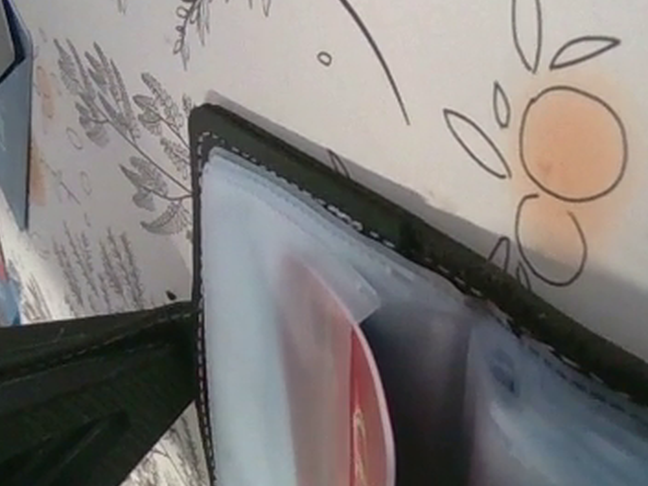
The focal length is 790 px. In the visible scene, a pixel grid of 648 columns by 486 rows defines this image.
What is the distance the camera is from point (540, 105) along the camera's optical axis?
0.076m

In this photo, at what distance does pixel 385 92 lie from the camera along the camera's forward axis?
96mm

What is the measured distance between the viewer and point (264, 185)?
0.116 meters

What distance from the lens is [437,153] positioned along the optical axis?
3.56 inches

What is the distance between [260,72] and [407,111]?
0.112 feet

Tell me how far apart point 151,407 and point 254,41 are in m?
0.080

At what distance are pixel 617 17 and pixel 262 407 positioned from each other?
8.5cm

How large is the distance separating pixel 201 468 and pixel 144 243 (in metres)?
0.054

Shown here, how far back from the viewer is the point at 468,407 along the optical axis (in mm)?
88

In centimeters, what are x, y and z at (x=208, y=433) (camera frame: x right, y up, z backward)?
(-2.3, -3.8, -15.7)

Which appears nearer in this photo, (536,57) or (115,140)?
(536,57)

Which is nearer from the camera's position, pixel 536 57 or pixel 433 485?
pixel 536 57

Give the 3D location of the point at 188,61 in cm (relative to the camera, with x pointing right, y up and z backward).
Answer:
(-2.3, 3.1, -14.0)

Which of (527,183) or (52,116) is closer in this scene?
(527,183)

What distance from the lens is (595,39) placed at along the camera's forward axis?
69mm

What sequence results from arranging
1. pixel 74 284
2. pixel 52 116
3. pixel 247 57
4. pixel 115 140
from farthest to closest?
1. pixel 74 284
2. pixel 52 116
3. pixel 115 140
4. pixel 247 57

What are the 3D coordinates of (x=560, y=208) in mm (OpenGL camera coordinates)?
(23, 3, -77)

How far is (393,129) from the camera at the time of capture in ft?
0.315

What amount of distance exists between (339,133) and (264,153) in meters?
0.018

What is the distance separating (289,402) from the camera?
0.394ft

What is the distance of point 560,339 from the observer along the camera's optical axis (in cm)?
7.9

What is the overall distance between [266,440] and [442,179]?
62 millimetres

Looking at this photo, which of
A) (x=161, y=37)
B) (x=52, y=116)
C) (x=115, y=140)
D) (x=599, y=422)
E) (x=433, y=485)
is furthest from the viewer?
(x=52, y=116)
